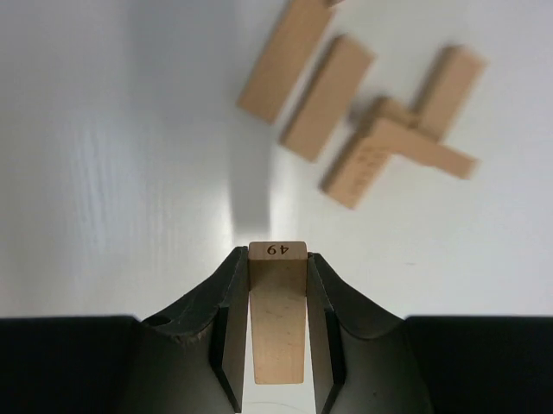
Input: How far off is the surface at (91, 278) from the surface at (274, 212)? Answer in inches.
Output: 5.3 in.
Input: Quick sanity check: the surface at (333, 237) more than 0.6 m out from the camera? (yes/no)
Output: No.
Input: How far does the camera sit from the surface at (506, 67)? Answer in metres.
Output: 0.229 m.
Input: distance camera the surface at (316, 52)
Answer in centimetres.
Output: 20.6 cm.
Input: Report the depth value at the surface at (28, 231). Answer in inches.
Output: 8.4 in.
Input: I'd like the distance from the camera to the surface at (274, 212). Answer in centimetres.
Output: 23.8 cm.
